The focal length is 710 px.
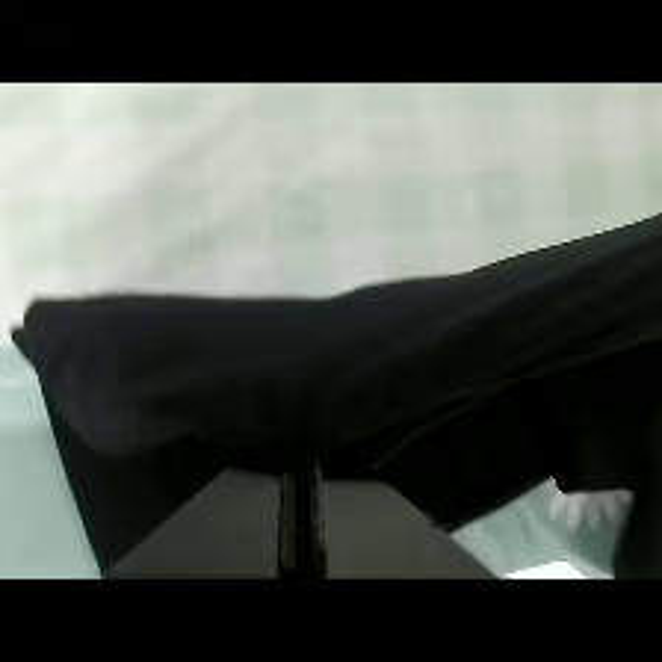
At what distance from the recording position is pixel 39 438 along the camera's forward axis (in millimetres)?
403

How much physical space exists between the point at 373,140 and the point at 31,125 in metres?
0.21

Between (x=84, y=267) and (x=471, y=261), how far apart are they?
25.4 centimetres

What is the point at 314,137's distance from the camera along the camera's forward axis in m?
0.45

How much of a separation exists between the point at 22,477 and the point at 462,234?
317 millimetres

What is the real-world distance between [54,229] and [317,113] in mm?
176

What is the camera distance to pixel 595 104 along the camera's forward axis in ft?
1.68

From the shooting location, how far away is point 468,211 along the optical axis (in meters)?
0.48

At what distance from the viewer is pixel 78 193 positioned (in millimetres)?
407

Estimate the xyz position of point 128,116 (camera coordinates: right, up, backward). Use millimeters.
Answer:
(-105, 132, -415)

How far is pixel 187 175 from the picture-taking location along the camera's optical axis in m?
0.43

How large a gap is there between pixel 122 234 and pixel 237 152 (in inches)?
3.41

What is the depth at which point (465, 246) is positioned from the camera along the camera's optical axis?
0.48 metres

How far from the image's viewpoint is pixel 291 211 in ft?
1.47

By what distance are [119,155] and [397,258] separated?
186 millimetres

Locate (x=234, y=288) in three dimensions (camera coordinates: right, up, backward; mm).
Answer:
(-45, 33, -437)

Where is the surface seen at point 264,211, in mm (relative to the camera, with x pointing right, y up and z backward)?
(-27, 81, -441)

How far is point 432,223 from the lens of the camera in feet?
1.56
